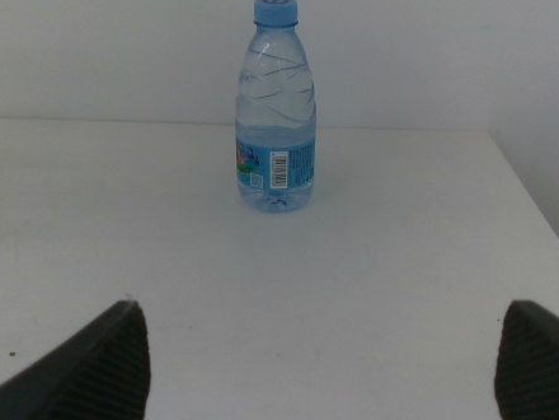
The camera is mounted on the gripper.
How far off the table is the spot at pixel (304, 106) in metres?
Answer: Relative to the table, the height of the spot at pixel (304, 106) is 0.088 m.
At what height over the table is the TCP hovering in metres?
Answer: To bring its tips level with the table, the hand must descend 0.161 m.
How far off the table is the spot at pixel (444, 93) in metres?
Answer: The spot at pixel (444, 93) is 0.045 m above the table.
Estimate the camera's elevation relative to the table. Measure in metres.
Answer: The lens's height over the table is 0.247 m.
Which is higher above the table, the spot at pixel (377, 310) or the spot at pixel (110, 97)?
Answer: The one that's higher is the spot at pixel (110, 97).
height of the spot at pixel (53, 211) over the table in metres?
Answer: Measured up from the table, the spot at pixel (53, 211) is at 0.000 m.
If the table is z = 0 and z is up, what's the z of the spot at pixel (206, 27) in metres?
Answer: The spot at pixel (206, 27) is 0.108 m above the table.
